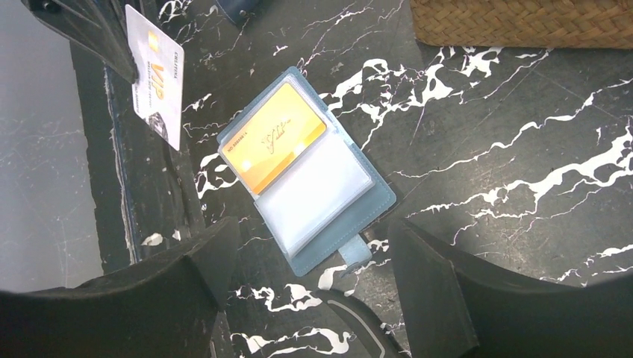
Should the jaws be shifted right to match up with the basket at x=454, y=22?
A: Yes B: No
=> A
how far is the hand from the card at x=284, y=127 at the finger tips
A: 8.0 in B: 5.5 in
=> B
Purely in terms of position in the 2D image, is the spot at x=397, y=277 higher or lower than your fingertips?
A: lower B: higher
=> A
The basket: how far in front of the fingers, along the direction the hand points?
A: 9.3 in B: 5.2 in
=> B
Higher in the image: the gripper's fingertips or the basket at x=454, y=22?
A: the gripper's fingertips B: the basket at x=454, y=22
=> B
